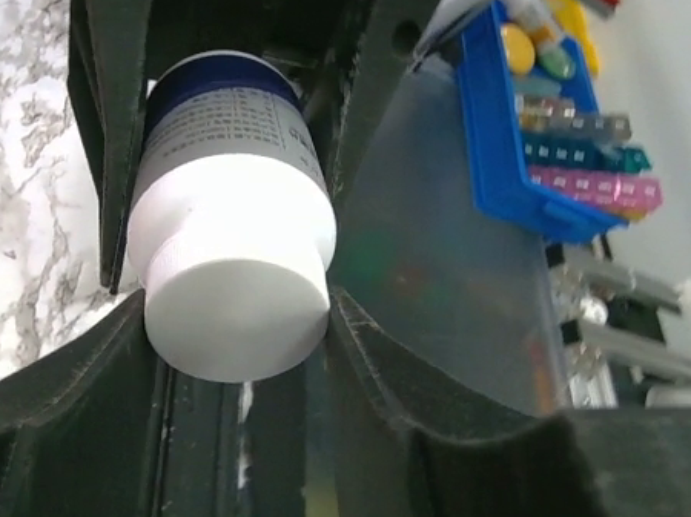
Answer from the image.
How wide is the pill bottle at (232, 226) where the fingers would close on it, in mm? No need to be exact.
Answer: 46 mm
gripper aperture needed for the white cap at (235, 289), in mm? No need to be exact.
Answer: 36 mm
